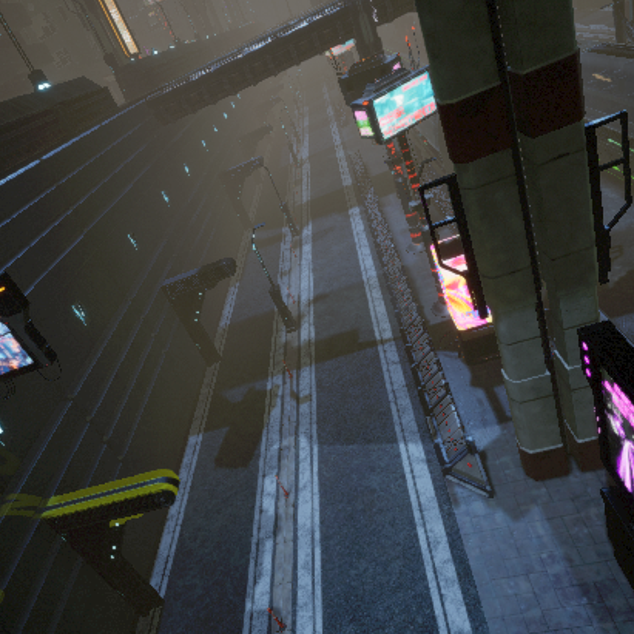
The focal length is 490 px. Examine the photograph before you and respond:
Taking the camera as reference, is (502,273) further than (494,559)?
No

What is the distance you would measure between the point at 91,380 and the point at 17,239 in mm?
4869

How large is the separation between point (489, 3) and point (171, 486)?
11547 mm

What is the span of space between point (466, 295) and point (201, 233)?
1617cm

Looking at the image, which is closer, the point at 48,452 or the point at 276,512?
the point at 48,452

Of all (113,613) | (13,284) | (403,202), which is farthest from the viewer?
(403,202)

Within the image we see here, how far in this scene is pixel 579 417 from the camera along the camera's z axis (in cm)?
1260

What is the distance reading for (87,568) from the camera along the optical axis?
42.1ft

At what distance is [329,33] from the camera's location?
26.2 meters

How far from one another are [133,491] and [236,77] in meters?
23.4

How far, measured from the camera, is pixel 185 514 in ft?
55.9

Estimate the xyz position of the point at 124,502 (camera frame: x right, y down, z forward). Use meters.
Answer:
(-4.69, 4.46, 11.54)

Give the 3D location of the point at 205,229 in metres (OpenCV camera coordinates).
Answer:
(-7.14, -5.60, 30.72)

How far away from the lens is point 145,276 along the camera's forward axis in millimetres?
21083

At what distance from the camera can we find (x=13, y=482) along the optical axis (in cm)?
1171

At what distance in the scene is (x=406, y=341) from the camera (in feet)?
64.7

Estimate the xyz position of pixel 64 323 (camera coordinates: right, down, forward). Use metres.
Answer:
(-8.20, 0.19, 15.22)

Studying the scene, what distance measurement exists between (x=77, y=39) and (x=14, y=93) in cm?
1301

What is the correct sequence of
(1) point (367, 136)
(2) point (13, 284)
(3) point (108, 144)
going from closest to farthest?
(2) point (13, 284) < (1) point (367, 136) < (3) point (108, 144)

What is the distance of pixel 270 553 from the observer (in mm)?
14719

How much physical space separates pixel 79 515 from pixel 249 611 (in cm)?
534

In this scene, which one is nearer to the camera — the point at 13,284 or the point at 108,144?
the point at 13,284

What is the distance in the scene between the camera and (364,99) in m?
16.7
